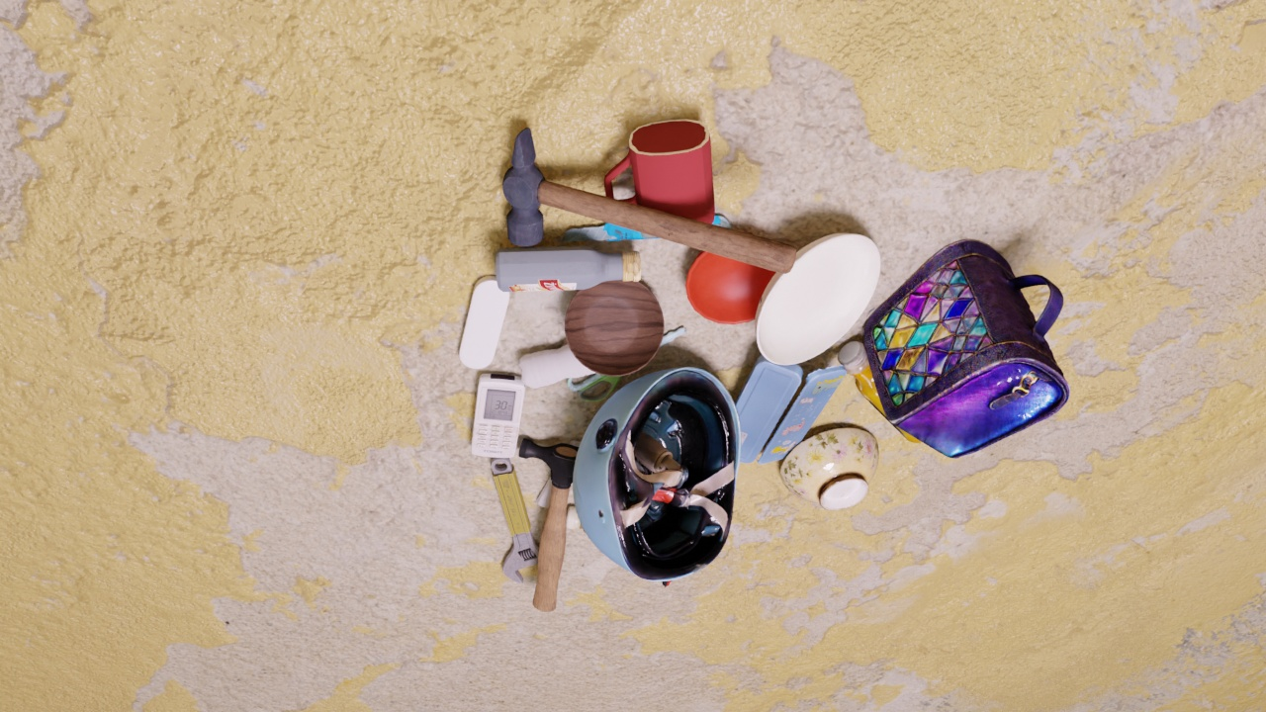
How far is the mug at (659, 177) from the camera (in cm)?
96.3
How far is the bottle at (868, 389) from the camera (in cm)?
120.0
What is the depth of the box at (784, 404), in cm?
119.8
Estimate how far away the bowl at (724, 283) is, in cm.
107.3
